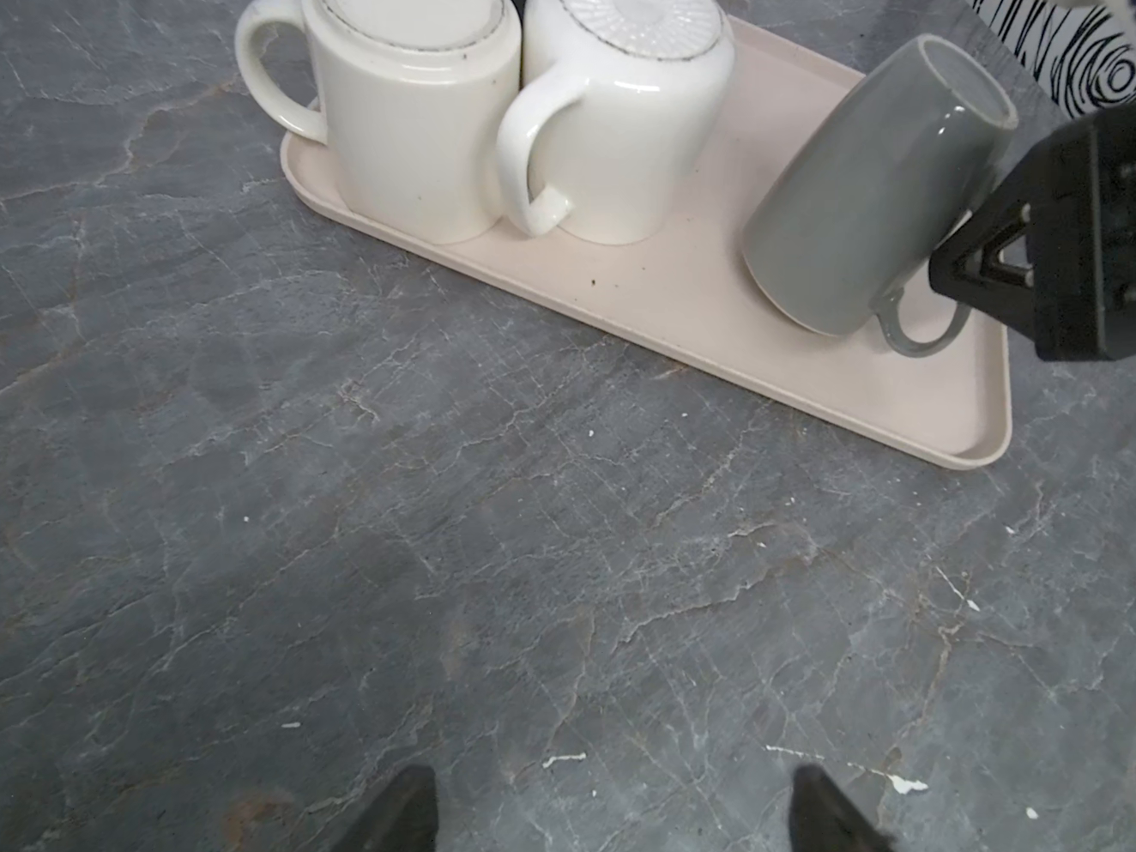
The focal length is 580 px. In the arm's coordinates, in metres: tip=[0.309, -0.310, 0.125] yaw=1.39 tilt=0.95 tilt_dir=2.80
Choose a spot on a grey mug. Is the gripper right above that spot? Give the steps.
Grey mug: at (865, 180)
Going straight down, the gripper lands at: (529, 784)
Error right in the picture: about 0.121 m
Error up in the picture: about 0.214 m
Picture right, in the arm's axes = (cos(yaw), sin(yaw)) = (cos(1.39), sin(1.39)) = (0.180, 0.984)
Picture up, in the arm's axes = (-sin(yaw), cos(yaw)) = (-0.984, 0.180)
Move = error right * picture right + error up * picture up = 0.121 * (0.180, 0.984) + 0.214 * (-0.984, 0.180) = (-0.189, 0.158) m
Goal = tip + move = (0.309, -0.310) + (-0.189, 0.158) = (0.120, -0.152) m
Length of the move = sqrt((-0.189)^2 + 0.158^2) = 0.246 m
Lined up (within 0.02 m)? 0.246 >= 0.02, so no
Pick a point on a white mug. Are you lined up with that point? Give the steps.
White mug: at (625, 107)
Going straight down, the gripper lands at: (529, 784)
Error right in the picture: about 0.016 m
Error up in the picture: about 0.226 m
Picture right, in the arm's axes = (cos(yaw), sin(yaw)) = (cos(1.39), sin(1.39)) = (0.180, 0.984)
Picture up, in the arm's axes = (-sin(yaw), cos(yaw)) = (-0.984, 0.180)
Move = error right * picture right + error up * picture up = 0.016 * (0.180, 0.984) + 0.226 * (-0.984, 0.180) = (-0.220, 0.056) m
Goal = tip + move = (0.309, -0.310) + (-0.220, 0.056) = (0.089, -0.254) m
Length of the move = sqrt((-0.220)^2 + 0.056^2) = 0.227 m
Lined up (within 0.02 m)? 0.227 >= 0.02, so no
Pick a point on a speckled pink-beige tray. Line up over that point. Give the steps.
Speckled pink-beige tray: at (685, 317)
Going straight down, the gripper lands at: (529, 784)
Error right in the picture: about 0.066 m
Error up in the picture: about 0.196 m
Picture right, in the arm's axes = (cos(yaw), sin(yaw)) = (cos(1.39), sin(1.39)) = (0.180, 0.984)
Picture up, in the arm's axes = (-sin(yaw), cos(yaw)) = (-0.984, 0.180)
Move = error right * picture right + error up * picture up = 0.066 * (0.180, 0.984) + 0.196 * (-0.984, 0.180) = (-0.181, 0.100) m
Goal = tip + move = (0.309, -0.310) + (-0.181, 0.100) = (0.128, -0.210) m
Length of the move = sqrt((-0.181)^2 + 0.100^2) = 0.207 m
Lined up already (within 0.02 m)? 0.207 >= 0.02, so no
